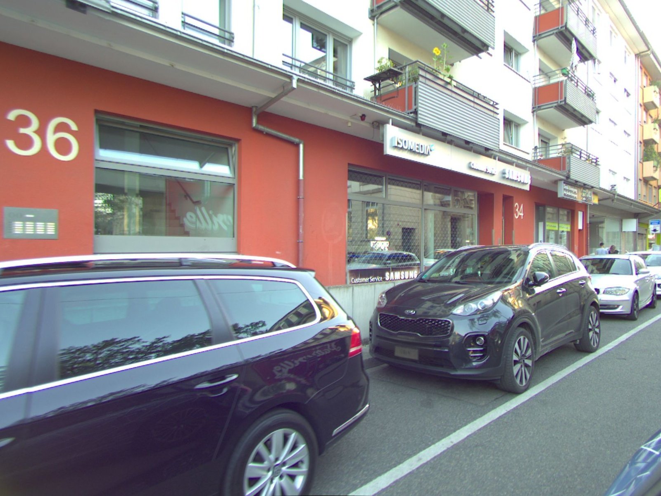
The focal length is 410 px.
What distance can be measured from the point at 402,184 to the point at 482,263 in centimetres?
665

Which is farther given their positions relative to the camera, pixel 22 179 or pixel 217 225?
pixel 217 225

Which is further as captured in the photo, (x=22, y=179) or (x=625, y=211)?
(x=625, y=211)

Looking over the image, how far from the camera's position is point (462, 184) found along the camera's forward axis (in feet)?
43.0

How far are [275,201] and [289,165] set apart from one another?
79 cm

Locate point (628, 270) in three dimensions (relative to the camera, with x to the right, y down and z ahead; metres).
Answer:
(7.81, 0.55, 10.85)

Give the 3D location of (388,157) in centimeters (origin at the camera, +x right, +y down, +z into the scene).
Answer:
(146, -219, 1033)

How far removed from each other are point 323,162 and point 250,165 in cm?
186

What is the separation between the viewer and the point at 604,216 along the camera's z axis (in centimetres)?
2608

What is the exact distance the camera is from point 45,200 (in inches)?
214

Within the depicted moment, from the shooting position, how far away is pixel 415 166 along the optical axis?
1115 cm

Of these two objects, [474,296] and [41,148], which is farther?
[41,148]

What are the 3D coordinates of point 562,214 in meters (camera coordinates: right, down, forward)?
(10.83, -1.50, 19.31)

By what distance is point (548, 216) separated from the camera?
18.2 m

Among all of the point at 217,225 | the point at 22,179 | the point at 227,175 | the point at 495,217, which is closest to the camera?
the point at 22,179

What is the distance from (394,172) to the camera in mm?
10737

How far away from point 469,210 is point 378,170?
183 inches

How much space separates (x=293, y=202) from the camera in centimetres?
834

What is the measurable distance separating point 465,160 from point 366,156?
9.06 ft

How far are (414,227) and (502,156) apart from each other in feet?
89.0

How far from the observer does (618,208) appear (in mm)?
26442

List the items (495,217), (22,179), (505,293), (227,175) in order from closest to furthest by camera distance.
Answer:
(505,293) < (22,179) < (227,175) < (495,217)

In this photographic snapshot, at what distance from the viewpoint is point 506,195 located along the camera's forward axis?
51.8 ft
